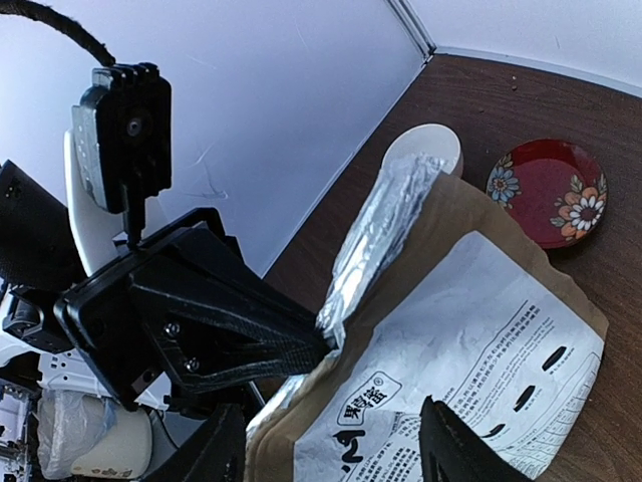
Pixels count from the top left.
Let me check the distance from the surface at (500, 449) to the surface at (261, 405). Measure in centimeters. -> 42
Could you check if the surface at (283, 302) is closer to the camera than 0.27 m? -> yep
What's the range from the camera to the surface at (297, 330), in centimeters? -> 11
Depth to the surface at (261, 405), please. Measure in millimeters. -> 498
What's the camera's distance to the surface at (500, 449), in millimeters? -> 164
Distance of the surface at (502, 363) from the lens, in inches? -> 5
